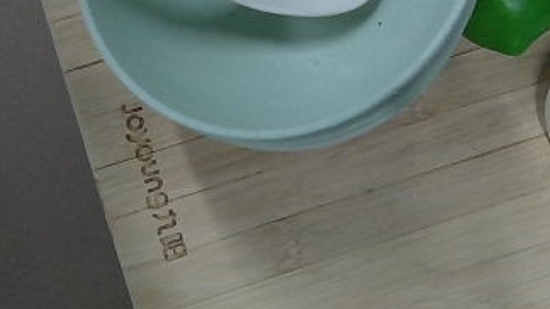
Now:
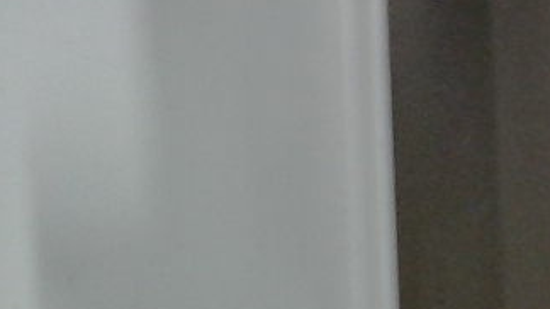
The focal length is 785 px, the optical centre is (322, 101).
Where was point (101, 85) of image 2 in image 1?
out of view
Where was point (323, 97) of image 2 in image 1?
out of view
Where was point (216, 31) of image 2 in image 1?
out of view
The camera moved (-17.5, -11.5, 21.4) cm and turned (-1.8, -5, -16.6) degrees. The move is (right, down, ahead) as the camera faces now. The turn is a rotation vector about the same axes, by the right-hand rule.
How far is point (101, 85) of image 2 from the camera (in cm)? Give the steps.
Same point in image 1: out of view, so can't triangulate
Depth ≈ 16.2 cm
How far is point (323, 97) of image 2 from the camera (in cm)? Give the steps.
Same point in image 1: out of view, so can't triangulate
Depth ≈ 16.0 cm
